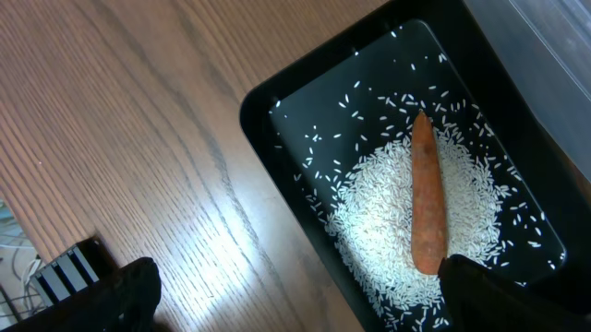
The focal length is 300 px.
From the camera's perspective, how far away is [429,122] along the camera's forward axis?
24.1cm

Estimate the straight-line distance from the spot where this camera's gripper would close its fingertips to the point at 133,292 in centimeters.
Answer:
4.7

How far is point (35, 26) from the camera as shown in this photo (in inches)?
11.23

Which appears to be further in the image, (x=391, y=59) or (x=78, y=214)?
(x=78, y=214)

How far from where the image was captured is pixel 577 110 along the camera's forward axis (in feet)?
0.790

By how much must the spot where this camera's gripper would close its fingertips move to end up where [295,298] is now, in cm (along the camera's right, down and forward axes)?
(-0.1, 8.7, 17.9)

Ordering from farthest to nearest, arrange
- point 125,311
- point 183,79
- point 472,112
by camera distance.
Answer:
point 183,79, point 472,112, point 125,311

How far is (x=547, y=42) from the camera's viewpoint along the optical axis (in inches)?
9.49

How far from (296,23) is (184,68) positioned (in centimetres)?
10.9

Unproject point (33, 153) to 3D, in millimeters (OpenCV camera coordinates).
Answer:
(-260, -13, 291)

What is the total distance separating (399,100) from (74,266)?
0.328 metres

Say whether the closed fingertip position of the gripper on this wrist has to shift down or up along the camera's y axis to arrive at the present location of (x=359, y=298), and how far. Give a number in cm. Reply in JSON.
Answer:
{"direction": "down", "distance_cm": 8.2}

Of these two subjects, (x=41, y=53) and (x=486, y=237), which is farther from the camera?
(x=41, y=53)

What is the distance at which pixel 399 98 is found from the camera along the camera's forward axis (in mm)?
254

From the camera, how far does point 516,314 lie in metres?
0.061

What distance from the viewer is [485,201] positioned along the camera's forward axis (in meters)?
0.251

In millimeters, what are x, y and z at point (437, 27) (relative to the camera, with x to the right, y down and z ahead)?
(114, -115, 244)

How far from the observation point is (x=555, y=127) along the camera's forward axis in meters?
0.243

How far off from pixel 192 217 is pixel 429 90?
9.39 inches

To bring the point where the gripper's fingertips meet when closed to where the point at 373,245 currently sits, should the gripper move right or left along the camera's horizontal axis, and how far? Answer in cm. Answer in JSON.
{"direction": "right", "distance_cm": 6.7}

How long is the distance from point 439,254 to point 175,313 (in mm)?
245

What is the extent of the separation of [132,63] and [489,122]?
321 millimetres

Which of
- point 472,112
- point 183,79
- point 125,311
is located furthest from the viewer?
point 183,79

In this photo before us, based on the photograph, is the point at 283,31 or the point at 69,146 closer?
the point at 283,31

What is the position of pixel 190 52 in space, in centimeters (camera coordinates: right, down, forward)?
(-9.7, -10.4, 27.0)

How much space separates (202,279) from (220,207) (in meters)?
0.072

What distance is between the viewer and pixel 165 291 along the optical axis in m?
0.286
